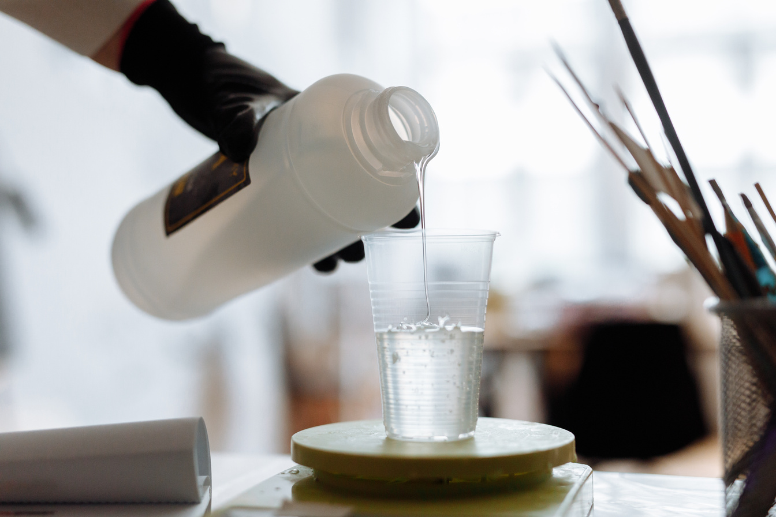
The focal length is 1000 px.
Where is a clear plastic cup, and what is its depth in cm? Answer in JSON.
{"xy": [433, 344], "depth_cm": 52.8}
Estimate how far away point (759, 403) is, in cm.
45.3
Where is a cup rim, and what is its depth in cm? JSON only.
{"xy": [429, 234], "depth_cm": 53.7}
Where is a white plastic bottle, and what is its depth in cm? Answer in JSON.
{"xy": [278, 198], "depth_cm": 61.3}
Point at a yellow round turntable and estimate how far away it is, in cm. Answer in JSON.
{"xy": [433, 460], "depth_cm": 47.0}
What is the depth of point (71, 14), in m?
0.709
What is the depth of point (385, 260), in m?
0.550
